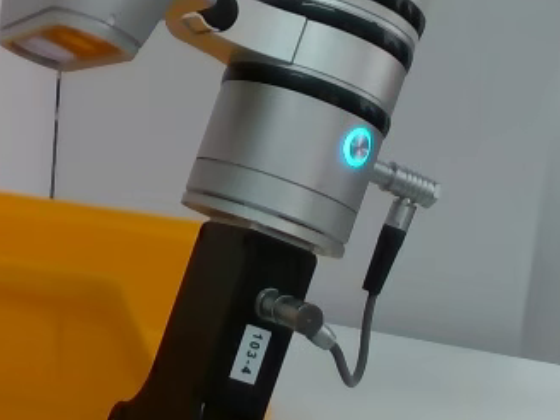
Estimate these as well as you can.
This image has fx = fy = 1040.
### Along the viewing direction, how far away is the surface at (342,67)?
~28.8 cm

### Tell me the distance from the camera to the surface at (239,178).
~28.6 cm

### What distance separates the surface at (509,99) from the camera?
~79.6 cm

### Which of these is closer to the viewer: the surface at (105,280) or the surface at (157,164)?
the surface at (105,280)

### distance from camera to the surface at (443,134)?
~81.0 cm

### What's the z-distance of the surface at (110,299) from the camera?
~39.1 cm

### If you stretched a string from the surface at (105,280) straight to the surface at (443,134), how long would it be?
~46.9 cm

